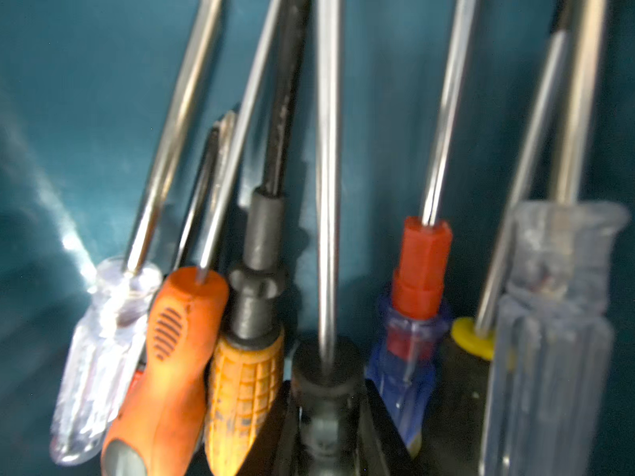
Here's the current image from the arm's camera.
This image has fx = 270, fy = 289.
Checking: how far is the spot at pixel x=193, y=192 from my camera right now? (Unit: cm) Approximately 8.1 centimeters.
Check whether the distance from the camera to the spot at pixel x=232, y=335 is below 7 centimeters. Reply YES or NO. NO
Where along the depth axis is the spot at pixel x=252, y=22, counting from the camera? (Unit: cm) I'd say 6.9 centimeters.
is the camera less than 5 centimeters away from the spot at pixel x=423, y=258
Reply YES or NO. NO
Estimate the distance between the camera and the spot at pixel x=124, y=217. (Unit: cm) About 8.8 centimeters.
